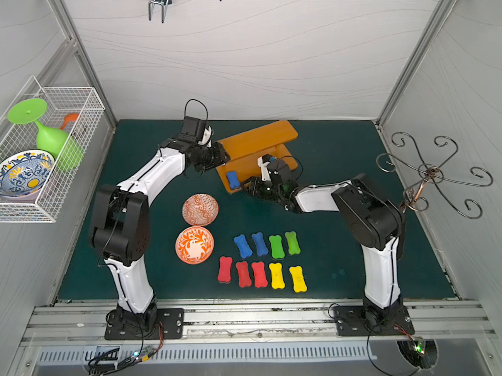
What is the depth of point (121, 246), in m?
0.50
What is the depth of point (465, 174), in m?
0.67
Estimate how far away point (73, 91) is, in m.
0.78
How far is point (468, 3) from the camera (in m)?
0.82
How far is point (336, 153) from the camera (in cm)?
114.4
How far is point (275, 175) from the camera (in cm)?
82.0
